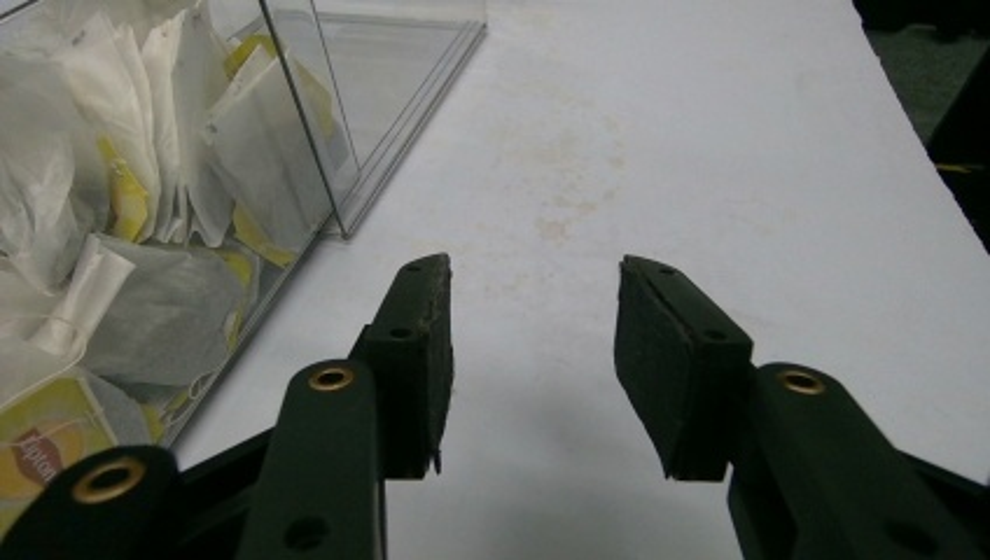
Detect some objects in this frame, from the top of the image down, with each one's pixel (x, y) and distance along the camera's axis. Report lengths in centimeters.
- white tea bag: [183, 54]; 11.8 cm
- white tea bag: [106, 78]; 12.8 cm
- white tea bag: [36, 99]; 10.6 cm
- white tea bag: [255, 136]; 14.5 cm
- clear plastic box: [166, 166]; 13.0 cm
- white tea bag: [40, 236]; 10.8 cm
- white tea bag: [99, 274]; 11.2 cm
- white tea bag: [164, 325]; 13.0 cm

